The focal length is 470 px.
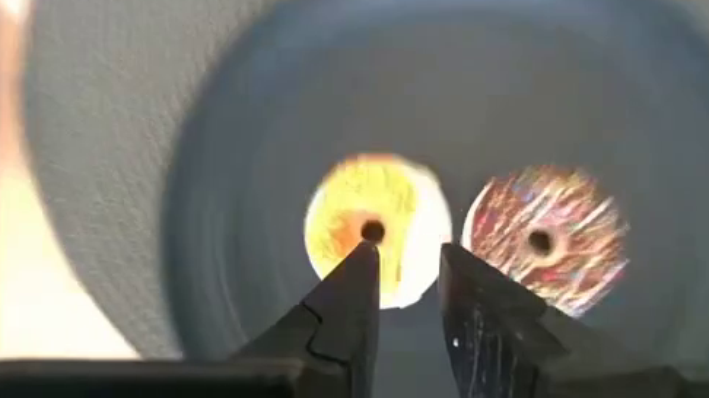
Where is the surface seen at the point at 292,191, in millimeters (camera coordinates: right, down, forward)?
(-23, -3, 176)

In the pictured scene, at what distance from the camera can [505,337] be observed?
70 millimetres

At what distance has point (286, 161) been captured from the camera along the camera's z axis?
0.581ft

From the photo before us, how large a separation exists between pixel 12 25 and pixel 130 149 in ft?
0.30

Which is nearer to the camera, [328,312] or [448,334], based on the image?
[328,312]

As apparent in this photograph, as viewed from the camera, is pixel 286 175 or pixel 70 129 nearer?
pixel 286 175

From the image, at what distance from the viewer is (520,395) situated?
6.7 centimetres

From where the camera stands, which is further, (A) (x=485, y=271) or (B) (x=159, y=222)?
(B) (x=159, y=222)

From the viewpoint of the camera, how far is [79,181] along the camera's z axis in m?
0.21

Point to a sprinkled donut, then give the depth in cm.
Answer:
(546, 236), 14.5 cm

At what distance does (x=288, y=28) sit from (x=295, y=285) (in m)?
0.09

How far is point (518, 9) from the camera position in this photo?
162mm

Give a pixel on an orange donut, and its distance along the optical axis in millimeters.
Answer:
[369,228], 148 millimeters

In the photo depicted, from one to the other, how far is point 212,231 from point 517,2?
135 mm

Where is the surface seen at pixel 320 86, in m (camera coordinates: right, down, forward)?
(-0.013, -0.042, 0.176)

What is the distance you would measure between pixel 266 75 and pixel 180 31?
0.195ft

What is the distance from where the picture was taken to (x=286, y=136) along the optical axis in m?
0.18

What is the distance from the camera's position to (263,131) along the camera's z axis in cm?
17.8

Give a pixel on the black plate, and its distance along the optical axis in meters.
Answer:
[194,223], 0.174 meters

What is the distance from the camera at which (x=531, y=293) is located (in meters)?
0.08
